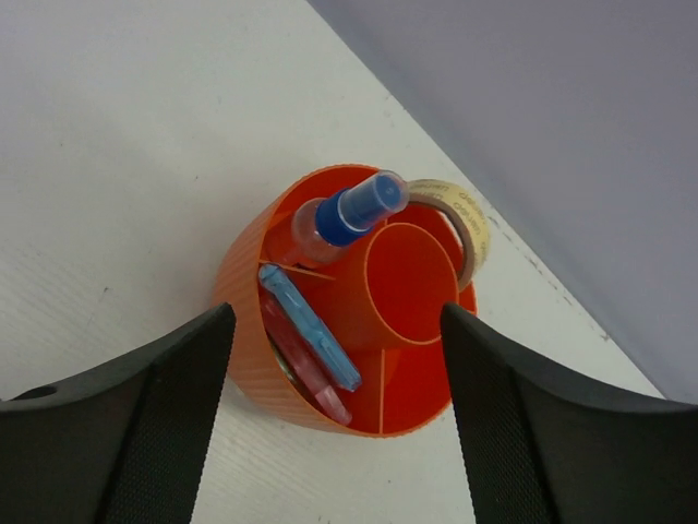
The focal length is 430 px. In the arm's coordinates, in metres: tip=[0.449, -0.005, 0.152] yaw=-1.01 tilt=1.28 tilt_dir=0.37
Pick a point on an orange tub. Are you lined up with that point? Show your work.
Orange tub: at (256, 377)
Where the gripper would land if lowered vertically: (269, 357)
Gap right in the picture: about 0.006 m (measured in the arm's xy plane; from this camera angle, the point appears left of the landing spot)
Gap up in the picture: about -0.005 m
Picture right, in the arm's axes = (cos(yaw), sin(yaw)) = (cos(-1.01), sin(-1.01)) = (0.532, -0.847)
Picture up, in the arm's axes = (-sin(yaw), cos(yaw)) = (0.847, 0.532)
Move = gap right * picture right + gap up * picture up = 0.006 * (0.532, -0.847) + (-0.005) * (0.847, 0.532) = (-0.001, -0.008) m
Target = tip + move = (0.449, -0.005) + (-0.001, -0.008) = (0.448, -0.013) m
Distance to move = sqrt((-0.001)^2 + (-0.008)^2) = 0.008 m
Lined up (within 0.02 m)? 0.008 < 0.02, so yes
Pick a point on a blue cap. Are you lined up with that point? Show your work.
Blue cap: at (340, 216)
Where the gripper would land if lowered vertically: (269, 357)
Gap right in the picture: about 0.007 m
Gap up in the picture: about 0.052 m
Picture right, in the arm's axes = (cos(yaw), sin(yaw)) = (cos(-1.01), sin(-1.01)) = (0.532, -0.847)
Picture up, in the arm's axes = (-sin(yaw), cos(yaw)) = (0.847, 0.532)
Move = gap right * picture right + gap up * picture up = 0.007 * (0.532, -0.847) + 0.052 * (0.847, 0.532) = (0.048, 0.022) m
Target = tip + move = (0.449, -0.005) + (0.048, 0.022) = (0.497, 0.017) m
Distance to move = sqrt(0.048^2 + 0.022^2) = 0.053 m
Lined up (within 0.02 m)? 0.053 >= 0.02, so no
